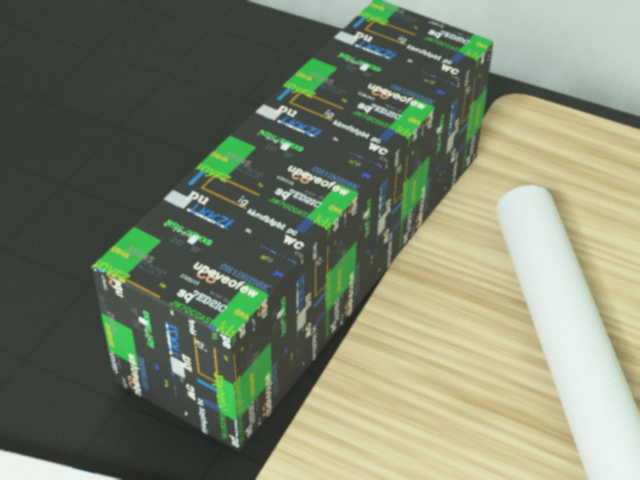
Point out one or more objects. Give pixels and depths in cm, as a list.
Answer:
- box (292, 220): 39.7 cm

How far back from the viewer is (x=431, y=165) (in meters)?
0.468

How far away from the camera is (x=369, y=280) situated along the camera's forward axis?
0.458 m

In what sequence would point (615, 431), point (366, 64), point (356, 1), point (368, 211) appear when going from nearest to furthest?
point (615, 431) < point (368, 211) < point (366, 64) < point (356, 1)

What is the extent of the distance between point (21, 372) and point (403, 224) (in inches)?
6.52

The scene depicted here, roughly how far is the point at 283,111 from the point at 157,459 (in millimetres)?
142

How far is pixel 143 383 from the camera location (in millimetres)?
418

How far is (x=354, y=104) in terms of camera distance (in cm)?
44.2

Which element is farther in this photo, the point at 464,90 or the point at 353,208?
the point at 464,90

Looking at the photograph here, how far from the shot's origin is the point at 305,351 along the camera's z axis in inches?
16.80

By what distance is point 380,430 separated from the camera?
1.368 ft

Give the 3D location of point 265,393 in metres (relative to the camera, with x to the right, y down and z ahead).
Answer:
(-0.020, 0.056, 0.408)

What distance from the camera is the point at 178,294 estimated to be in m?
0.373

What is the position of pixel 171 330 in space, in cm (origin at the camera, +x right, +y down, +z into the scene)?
(-5.1, 3.1, 37.9)

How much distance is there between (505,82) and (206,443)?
25.4 centimetres

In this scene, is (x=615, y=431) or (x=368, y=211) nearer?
(x=615, y=431)

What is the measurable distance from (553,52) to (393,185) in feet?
1.688

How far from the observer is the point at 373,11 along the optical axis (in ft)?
1.595
